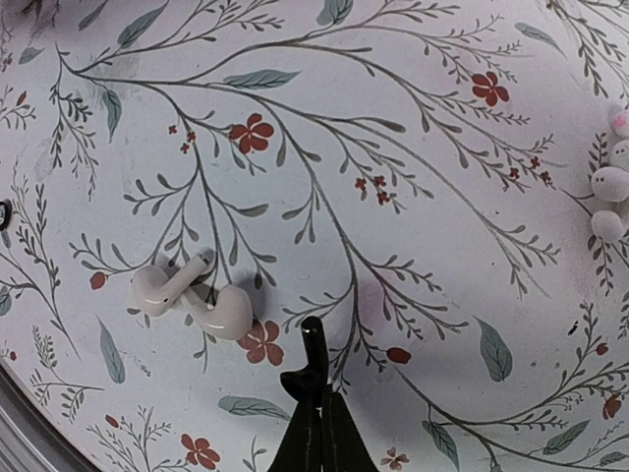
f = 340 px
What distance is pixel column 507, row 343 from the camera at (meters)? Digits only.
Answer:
0.101
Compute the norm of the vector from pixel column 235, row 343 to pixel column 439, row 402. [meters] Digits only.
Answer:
0.077
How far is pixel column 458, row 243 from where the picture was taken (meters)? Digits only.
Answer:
0.104
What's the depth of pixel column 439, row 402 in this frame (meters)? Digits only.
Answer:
0.104
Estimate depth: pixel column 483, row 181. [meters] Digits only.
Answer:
0.103
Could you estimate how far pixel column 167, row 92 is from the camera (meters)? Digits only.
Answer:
0.120
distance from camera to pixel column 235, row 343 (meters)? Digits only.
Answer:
0.114
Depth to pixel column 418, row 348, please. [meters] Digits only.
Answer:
0.105
